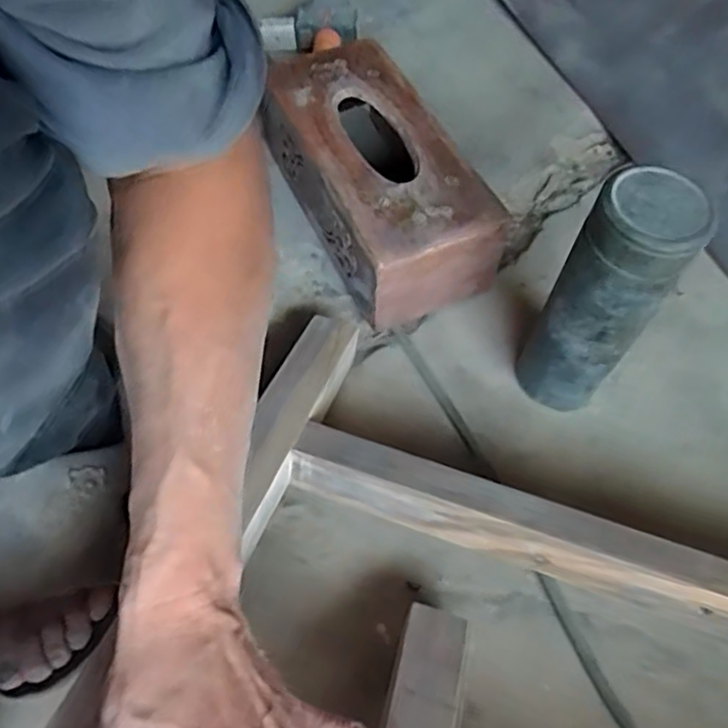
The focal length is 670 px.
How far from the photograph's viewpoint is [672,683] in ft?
1.559

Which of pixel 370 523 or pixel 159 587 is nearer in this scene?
pixel 159 587

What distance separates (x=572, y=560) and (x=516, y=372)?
18.0 cm

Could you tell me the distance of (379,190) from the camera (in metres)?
0.556

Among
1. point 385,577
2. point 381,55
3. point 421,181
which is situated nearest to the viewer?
point 385,577

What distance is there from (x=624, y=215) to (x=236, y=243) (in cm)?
22.9

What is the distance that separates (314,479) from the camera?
0.479 metres

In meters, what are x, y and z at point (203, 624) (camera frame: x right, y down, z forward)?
(-0.070, 0.114, 0.295)

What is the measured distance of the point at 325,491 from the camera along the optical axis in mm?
480

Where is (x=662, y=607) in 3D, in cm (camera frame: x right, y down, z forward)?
(19.8, 16.2, 44.8)

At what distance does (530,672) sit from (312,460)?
213 millimetres

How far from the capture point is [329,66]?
2.085 ft

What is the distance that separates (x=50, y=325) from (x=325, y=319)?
0.332m

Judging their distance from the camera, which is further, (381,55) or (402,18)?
(402,18)

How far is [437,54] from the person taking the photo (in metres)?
0.845

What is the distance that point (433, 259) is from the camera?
0.550 metres

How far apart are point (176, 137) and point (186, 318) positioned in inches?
3.33

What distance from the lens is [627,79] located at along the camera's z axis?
0.763 metres

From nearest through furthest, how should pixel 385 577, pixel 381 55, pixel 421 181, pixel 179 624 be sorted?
pixel 179 624 < pixel 385 577 < pixel 421 181 < pixel 381 55

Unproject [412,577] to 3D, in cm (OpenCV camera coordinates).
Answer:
(3.6, 15.8, 50.0)

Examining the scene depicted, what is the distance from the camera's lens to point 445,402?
0.564 metres

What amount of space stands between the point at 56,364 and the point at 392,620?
30.7cm

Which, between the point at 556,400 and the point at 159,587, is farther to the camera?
the point at 556,400
